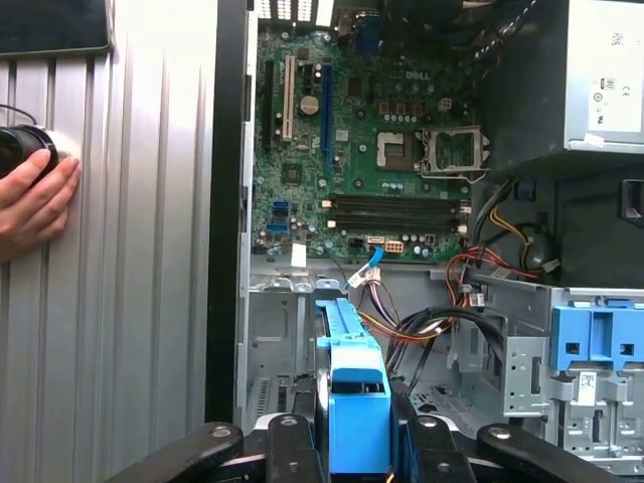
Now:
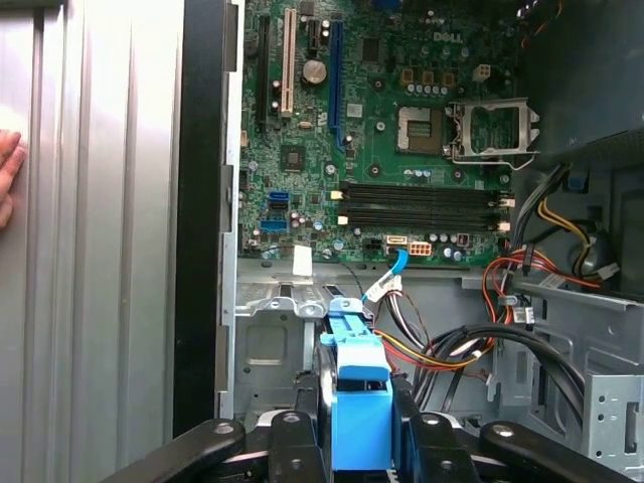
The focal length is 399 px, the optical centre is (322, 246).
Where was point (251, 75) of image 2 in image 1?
[258, 108]
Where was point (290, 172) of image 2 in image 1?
[289, 185]
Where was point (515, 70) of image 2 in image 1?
[473, 102]
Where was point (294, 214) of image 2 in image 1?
[293, 219]
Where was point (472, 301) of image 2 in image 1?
[437, 289]
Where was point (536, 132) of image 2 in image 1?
[487, 153]
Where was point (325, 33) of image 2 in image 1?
[318, 74]
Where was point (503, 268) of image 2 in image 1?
[463, 262]
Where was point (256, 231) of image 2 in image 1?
[262, 233]
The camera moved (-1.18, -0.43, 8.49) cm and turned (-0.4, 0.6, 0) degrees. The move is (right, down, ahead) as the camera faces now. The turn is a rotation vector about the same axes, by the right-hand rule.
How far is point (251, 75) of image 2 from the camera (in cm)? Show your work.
In image 1: (258, 108)
Lens distortion: small
With the camera's turn undone = (258, 108) rotated by (0.4, -0.6, 0) degrees = (254, 105)
Shift in y = 105 - 75 = 30 px
Pixels from centre = 105 - 246 = -141 px
Depth = (focal length · move down - pixels from centre · move ahead) / shift = (399 · (-0.43) - (-141) · 8.49) / 30 = (-171.57 - (-1197.09)) / 30 = 1025.52 / 30 = 34.2 cm
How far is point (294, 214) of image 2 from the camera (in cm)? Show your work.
In image 1: (293, 219)
Lens distortion: small
With the camera's turn undone = (293, 219) rotated by (0.4, -0.6, 0) degrees = (289, 216)
Shift in x = 289 - 294 = -5 px, too small to triangulate
Depth ≈ 34.6 cm
